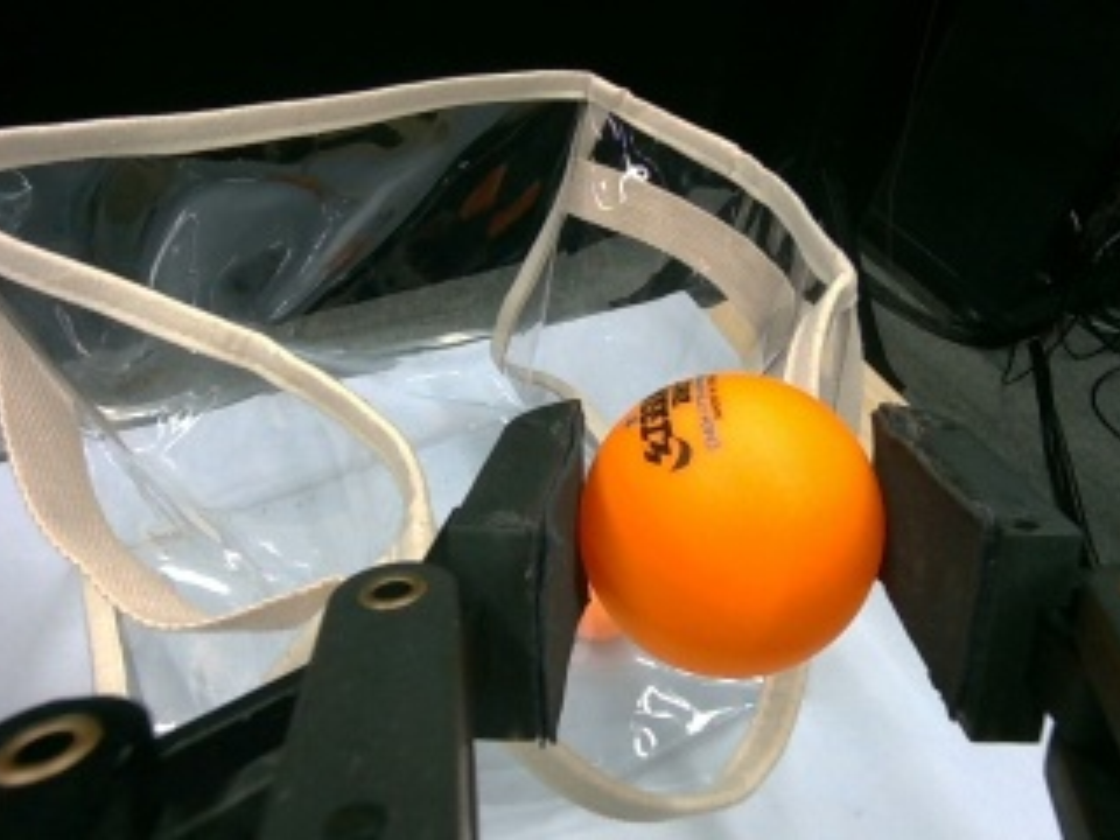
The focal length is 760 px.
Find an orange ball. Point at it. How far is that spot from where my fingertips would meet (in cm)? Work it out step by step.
Where the fingertips would meet: pixel (727, 463), depth ≈ 11.2 cm
Orange ball: pixel (733, 509), depth ≈ 8.7 cm
Forward = object depth - fingertip depth = 8.7 - 11.2 = -2.5 cm
Right of the fingertips ≈ -0.1 cm
Down from the fingertips ≈ 0.4 cm
Straight-line distance = √(forward² + right² + down²) = √((-2.5)² + (-0.1)² + 0.4²) = 2.5 cm
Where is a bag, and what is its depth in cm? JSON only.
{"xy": [264, 295], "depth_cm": 28.6}
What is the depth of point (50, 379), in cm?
21.4
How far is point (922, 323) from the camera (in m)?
1.597
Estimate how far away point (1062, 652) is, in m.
0.071
